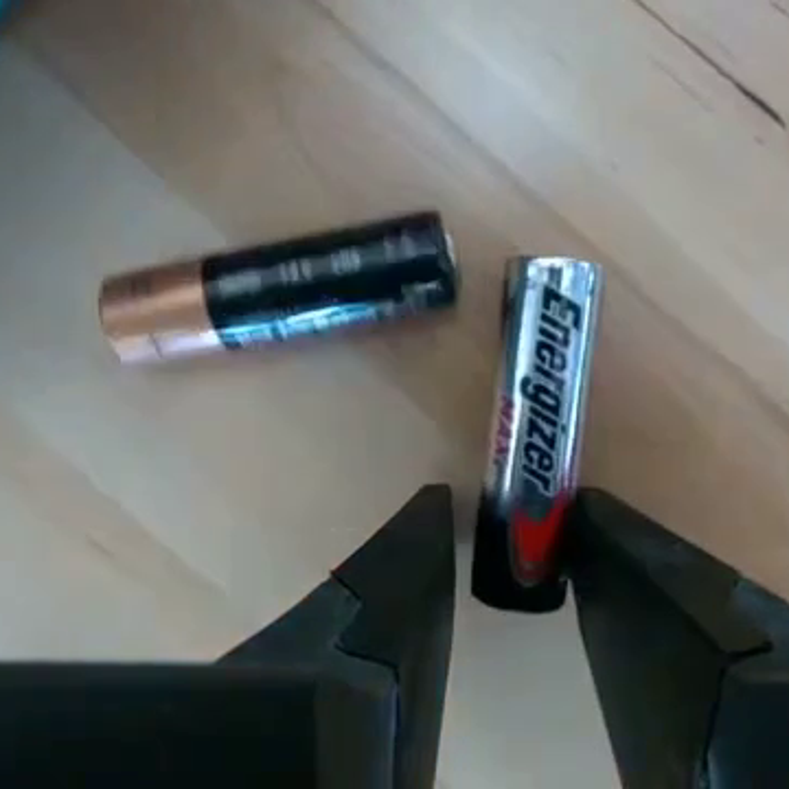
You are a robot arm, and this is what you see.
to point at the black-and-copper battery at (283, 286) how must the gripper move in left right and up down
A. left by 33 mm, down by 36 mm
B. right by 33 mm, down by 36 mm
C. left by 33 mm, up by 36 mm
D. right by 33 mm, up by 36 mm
C
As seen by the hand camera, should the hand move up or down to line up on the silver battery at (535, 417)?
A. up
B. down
A
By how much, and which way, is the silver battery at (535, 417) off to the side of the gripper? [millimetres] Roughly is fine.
right by 1 mm
